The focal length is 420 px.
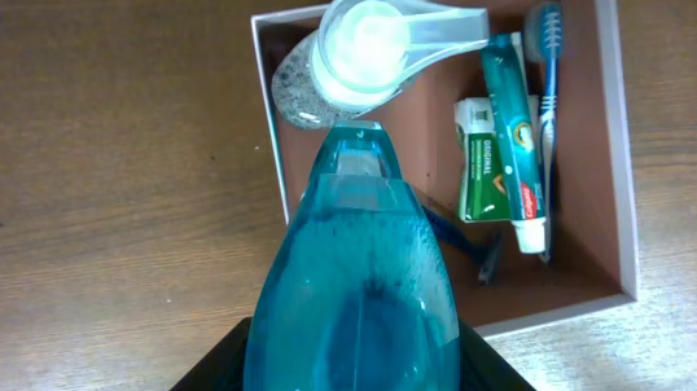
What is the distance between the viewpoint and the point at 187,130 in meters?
0.303

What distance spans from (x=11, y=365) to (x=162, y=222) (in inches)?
6.10

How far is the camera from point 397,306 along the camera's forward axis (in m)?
0.070

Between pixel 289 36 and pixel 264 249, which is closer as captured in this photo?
pixel 289 36

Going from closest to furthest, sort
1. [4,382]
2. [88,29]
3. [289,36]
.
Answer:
[289,36] < [88,29] < [4,382]

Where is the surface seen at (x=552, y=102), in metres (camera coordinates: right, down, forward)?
(0.139, -0.063, 0.282)

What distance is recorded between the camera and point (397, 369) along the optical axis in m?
0.065

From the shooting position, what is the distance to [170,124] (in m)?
0.302

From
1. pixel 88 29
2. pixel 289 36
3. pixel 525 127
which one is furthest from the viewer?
pixel 88 29

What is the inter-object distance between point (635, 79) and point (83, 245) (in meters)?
0.436

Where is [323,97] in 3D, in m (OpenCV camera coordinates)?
(-0.012, -0.045, 0.195)

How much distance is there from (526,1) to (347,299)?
252 mm

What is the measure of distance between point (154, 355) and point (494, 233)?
0.273 metres

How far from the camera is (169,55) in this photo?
297mm

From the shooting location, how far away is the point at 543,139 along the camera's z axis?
293 millimetres

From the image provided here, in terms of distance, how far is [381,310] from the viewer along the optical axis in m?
0.069

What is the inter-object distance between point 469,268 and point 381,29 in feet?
0.748

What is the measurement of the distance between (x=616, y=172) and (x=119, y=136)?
12.85 inches

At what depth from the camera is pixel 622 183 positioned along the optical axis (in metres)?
0.239

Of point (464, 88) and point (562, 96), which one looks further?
point (464, 88)

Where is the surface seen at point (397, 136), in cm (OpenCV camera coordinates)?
(3.6, -4.4, 31.2)

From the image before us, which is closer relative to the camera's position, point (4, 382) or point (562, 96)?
point (562, 96)

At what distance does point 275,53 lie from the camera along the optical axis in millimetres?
224
